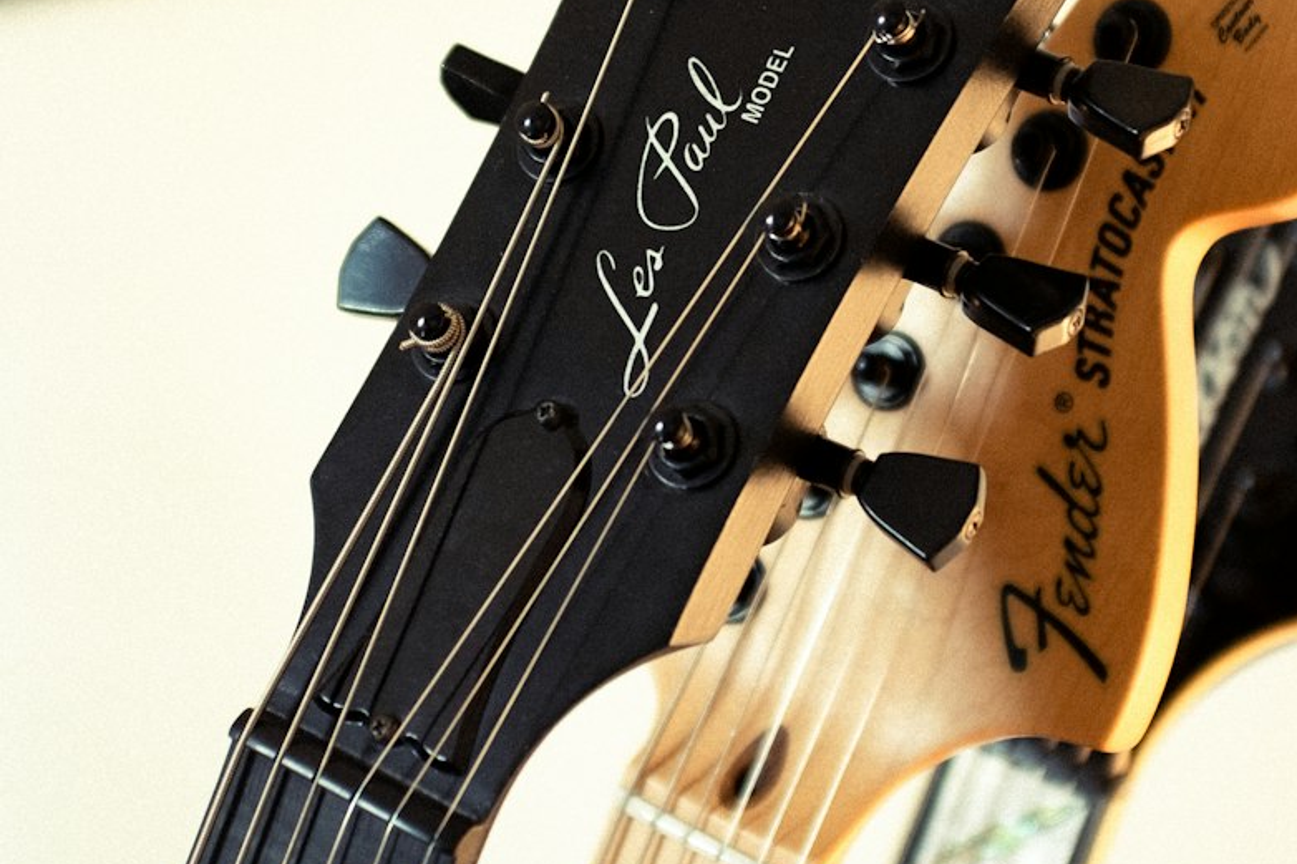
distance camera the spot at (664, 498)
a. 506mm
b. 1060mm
a
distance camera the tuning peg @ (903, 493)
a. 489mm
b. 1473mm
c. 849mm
a
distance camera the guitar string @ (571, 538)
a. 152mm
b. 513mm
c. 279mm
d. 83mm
b
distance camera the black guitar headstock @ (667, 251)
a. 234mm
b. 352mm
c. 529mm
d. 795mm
c
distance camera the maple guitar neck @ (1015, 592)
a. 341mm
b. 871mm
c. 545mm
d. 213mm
c
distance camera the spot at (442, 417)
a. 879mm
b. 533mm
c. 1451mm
b
